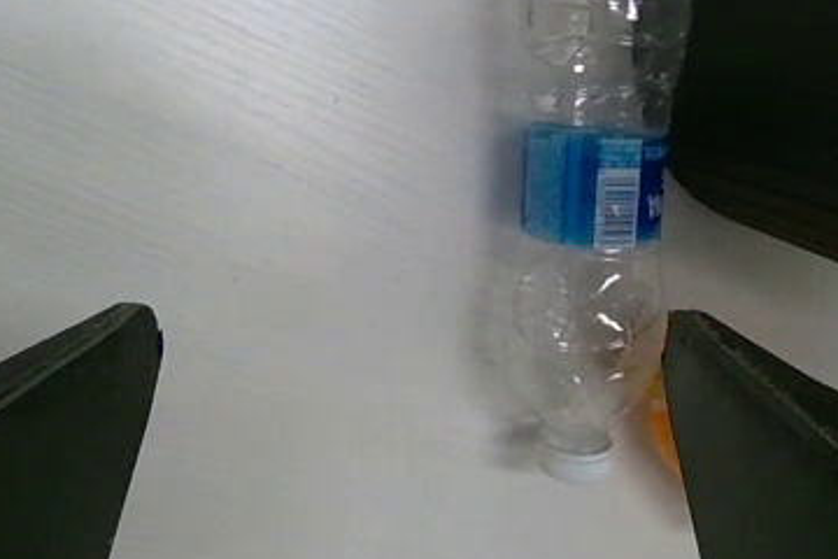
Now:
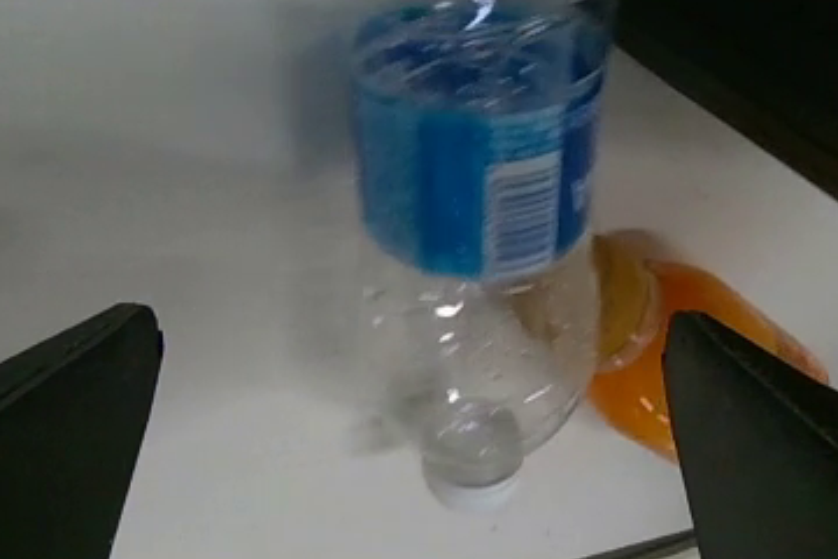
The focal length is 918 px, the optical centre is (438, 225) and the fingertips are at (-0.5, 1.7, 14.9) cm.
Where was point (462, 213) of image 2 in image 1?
[584, 197]
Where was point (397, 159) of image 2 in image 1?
[550, 167]
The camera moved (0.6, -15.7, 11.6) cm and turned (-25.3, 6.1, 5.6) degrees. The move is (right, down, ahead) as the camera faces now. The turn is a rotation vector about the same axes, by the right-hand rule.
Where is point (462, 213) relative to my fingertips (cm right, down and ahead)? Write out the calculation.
Match in image 1: (584, 197)
Lens distortion: small
Without the rotation = (584, 197) rotated by (25.3, -6.1, -5.6) degrees = (470, -252)
Shift in y = -252 - 213 = -465 px
Pixels from centre = -252 - 225 = -477 px
Depth = (focal length * move down - pixels from centre * move ahead) / shift = (918 * (-15.7) - (-477) * 11.6) / (-465) = (-14412.6 - (-5533.2)) / (-465) = -8879.4 / (-465) = 19.1 cm
Right of the camera = (x - centre x) * depth / focal length = (462 - 438) * 19.1 / 918 = 0.5 cm
Down from the camera = (y - centre y) * depth / focal length = (213 - 225) * 19.1 / 918 = -0.2 cm
Offset = (right, down, depth) - fingertips = (0.5, -0.2, 19.1) - (-0.5, 1.7, 14.9) = (1.0, -1.9, 4.2) cm
Would the fingertips close on that exact spot? no
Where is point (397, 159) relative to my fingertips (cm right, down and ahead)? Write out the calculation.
Match in image 1: (550, 167)
Lens distortion: small
Without the rotation = (550, 167) rotated by (25.3, -6.1, -5.6) degrees = (430, -287)
Shift in y = -287 - 159 = -446 px
Pixels from centre = -287 - 225 = -512 px
Depth = (focal length * move down - pixels from centre * move ahead) / shift = (918 * (-15.7) - (-512) * 11.6) / (-446) = (-14412.6 - (-5939.2)) / (-446) = -8473.4 / (-446) = 19.0 cm
Right of the camera = (x - centre x) * depth / focal length = (397 - 438) * 19.0 / 918 = -0.8 cm
Down from the camera = (y - centre y) * depth / focal length = (159 - 225) * 19.0 / 918 = -1.4 cm
Offset = (right, down, depth) - fingertips = (-0.8, -1.4, 19.0) - (-0.5, 1.7, 14.9) = (-0.3, -3.1, 4.1) cm
Would the fingertips close on that exact spot? no
